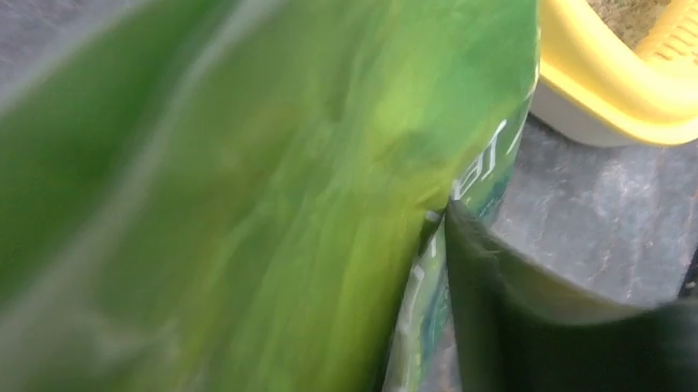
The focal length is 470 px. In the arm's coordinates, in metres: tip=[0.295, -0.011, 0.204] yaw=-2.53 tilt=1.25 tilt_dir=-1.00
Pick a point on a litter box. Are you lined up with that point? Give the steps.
Litter box: pixel (622, 96)
Going straight down, the gripper lands at: (355, 277)
Error right in the picture ~ 0.169 m
Error up in the picture ~ 0.111 m
Picture right, in the arm's axes = (cos(yaw), sin(yaw)) = (cos(-2.53), sin(-2.53)) = (-0.819, -0.574)
Picture up, in the arm's axes = (-sin(yaw), cos(yaw)) = (0.574, -0.819)
Move = error right * picture right + error up * picture up = 0.169 * (-0.819, -0.574) + 0.111 * (0.574, -0.819) = (-0.075, -0.188) m
New position = tip + move = (0.295, -0.011) + (-0.075, -0.188) = (0.220, -0.199) m
Distance to move = sqrt((-0.075)**2 + (-0.188)**2) = 0.202 m
Lined up (within 0.02 m)? 0.202 >= 0.02, so no
